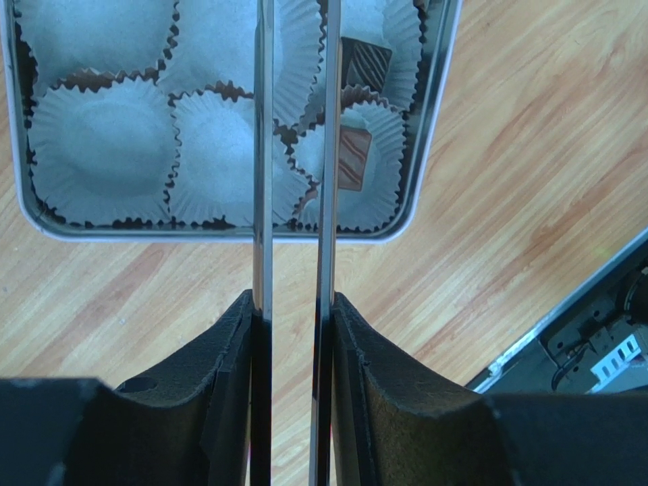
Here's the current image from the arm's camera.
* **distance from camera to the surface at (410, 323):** 33.4 cm
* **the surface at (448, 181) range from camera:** 29.8 cm
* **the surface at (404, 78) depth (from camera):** 22.9 cm
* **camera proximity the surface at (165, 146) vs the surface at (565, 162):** the surface at (165, 146)
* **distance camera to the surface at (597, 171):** 33.6 cm
